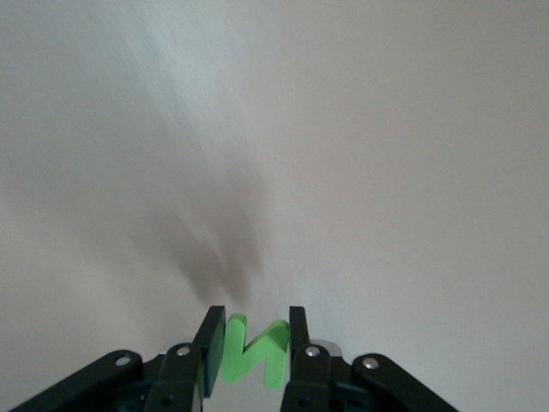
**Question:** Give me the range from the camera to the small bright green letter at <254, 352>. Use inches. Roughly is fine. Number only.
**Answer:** 6

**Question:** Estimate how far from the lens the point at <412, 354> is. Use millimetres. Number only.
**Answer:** 220

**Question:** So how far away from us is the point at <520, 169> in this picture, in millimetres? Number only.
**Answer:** 219

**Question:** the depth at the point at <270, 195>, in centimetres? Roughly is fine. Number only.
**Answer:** 19

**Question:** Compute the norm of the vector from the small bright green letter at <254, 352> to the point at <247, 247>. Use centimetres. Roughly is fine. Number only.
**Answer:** 6

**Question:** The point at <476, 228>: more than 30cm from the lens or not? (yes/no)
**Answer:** no

